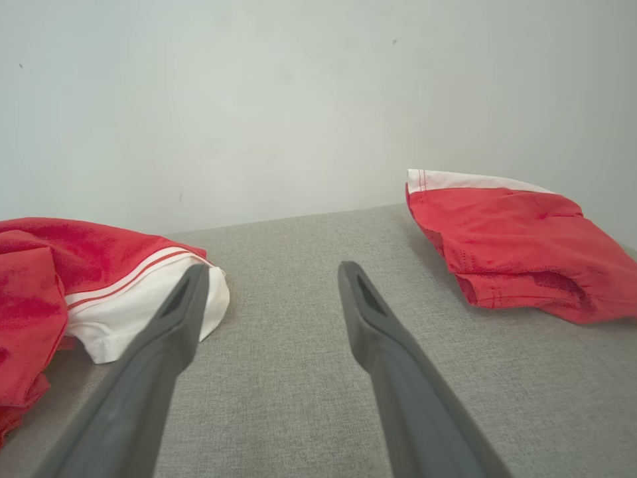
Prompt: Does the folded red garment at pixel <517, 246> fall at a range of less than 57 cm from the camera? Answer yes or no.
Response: Yes.

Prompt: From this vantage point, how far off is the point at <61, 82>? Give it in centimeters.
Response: 43.4 cm.

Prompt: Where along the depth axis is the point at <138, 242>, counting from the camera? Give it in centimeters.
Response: 25.0 cm.

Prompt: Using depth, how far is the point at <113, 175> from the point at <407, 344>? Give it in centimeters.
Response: 57.6 cm.

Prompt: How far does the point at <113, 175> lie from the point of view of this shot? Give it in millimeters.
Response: 507 mm.

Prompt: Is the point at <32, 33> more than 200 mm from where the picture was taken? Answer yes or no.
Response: Yes.

